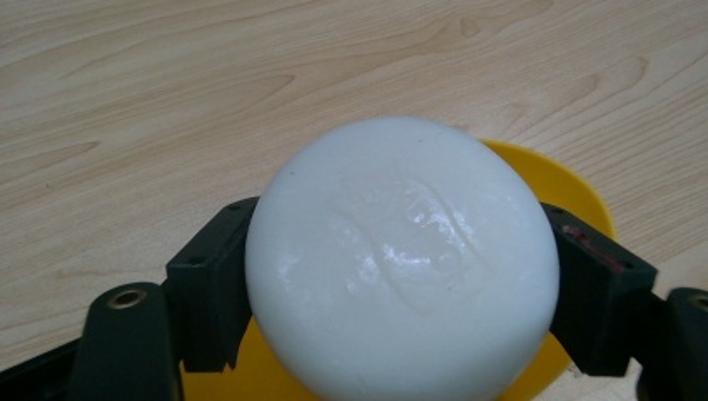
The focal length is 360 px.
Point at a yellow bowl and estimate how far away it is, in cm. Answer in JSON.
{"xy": [563, 187], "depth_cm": 11.0}
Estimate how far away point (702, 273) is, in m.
0.154
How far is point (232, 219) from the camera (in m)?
0.082
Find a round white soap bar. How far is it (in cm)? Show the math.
Location: (401, 259)
Edge pixels: (246, 261), (556, 256)
Size in pixels = √((556 − 246)² + (261 − 256)²) = 310 px
Real size ≈ 6.1 cm
Depth = focal length × real size / size in pixels = 360 × 6.1 / 310 = 7.1 cm
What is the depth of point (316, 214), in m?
0.070
